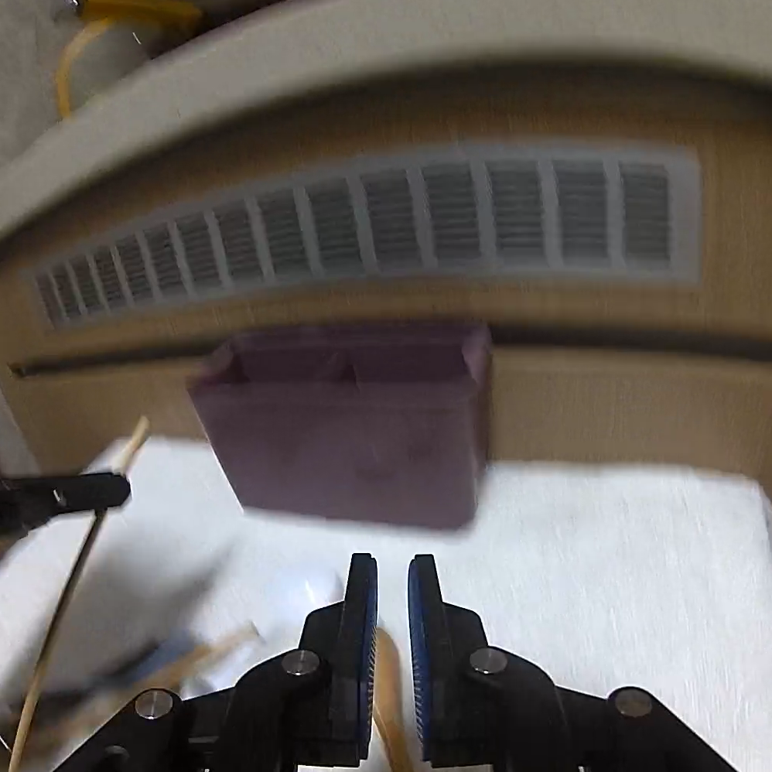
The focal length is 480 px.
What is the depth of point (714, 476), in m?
0.280
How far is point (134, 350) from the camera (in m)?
0.394
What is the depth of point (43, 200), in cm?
28.9
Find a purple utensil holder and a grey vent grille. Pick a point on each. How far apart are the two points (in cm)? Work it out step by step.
Purple utensil holder: pixel (329, 421), depth ≈ 25.6 cm
Grey vent grille: pixel (467, 209), depth ≈ 24.2 cm
Offset across the image ≈ 14.2 cm
Depth offset = 25.6 - 24.2 = 1.4 cm
Distance = √(offset across the image² + depth offset²) = √(14.2² + 1.4²) = 14.3 cm
